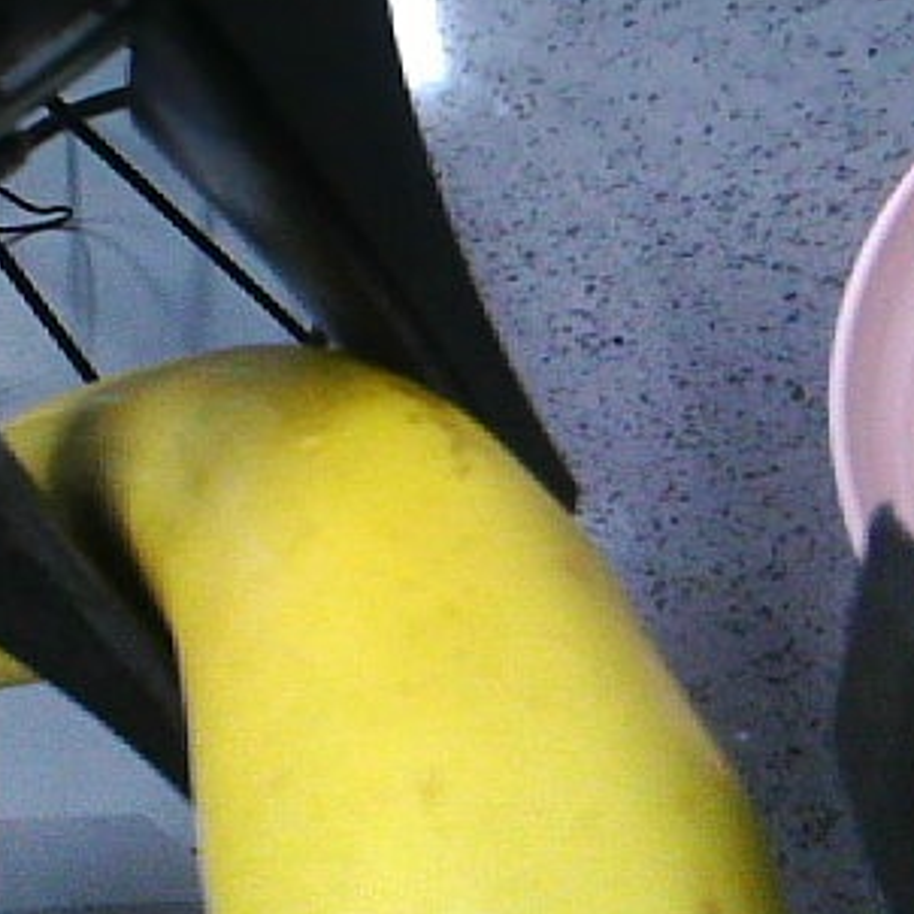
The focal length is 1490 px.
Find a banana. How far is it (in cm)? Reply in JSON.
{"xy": [482, 830], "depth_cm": 9.3}
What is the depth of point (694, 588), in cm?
30.9
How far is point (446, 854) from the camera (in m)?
0.092
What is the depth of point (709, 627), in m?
0.304
